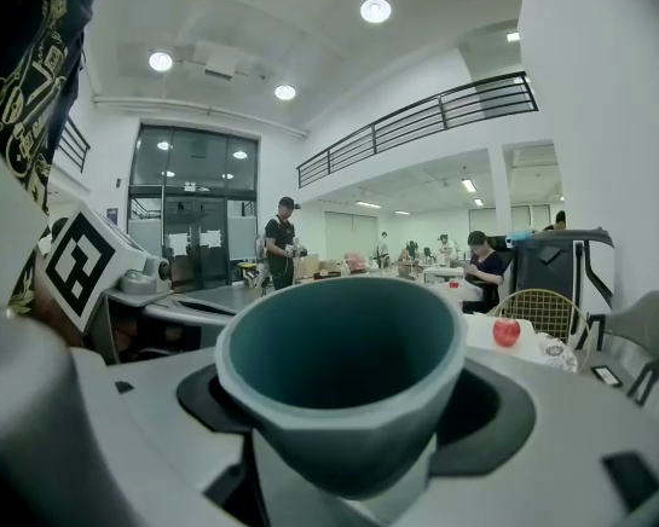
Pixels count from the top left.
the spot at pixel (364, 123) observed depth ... 3.50 meters
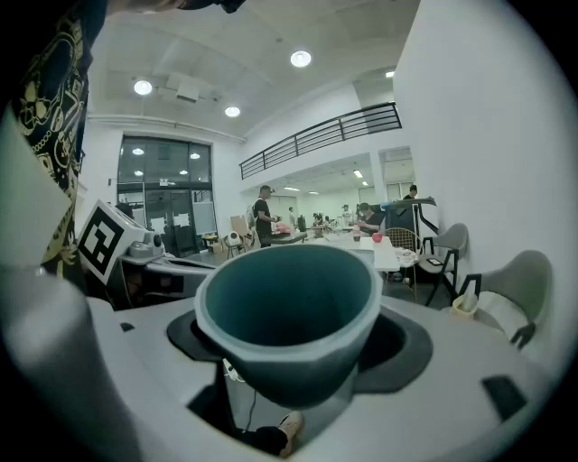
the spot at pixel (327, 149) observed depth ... 3.39 meters
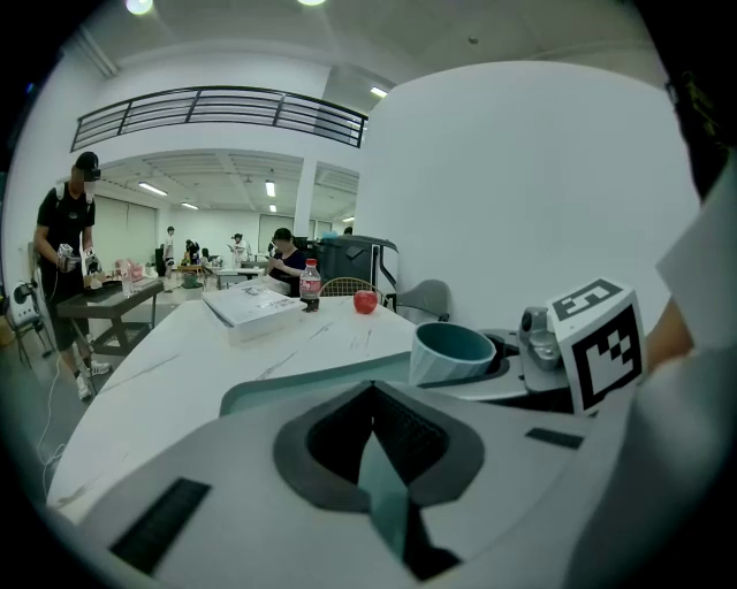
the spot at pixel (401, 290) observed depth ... 1.79 meters
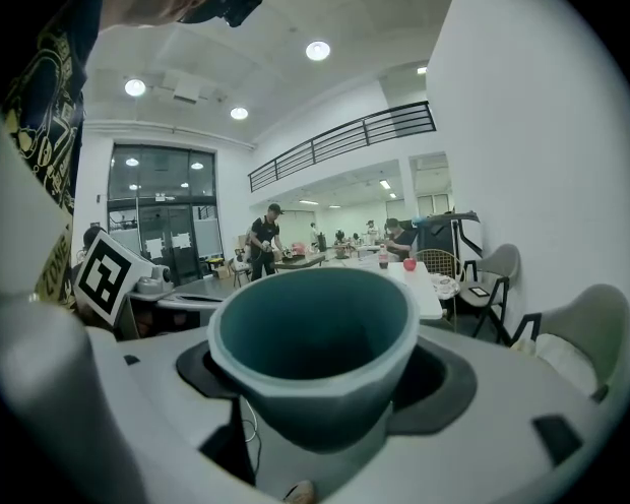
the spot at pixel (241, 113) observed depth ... 3.34 meters
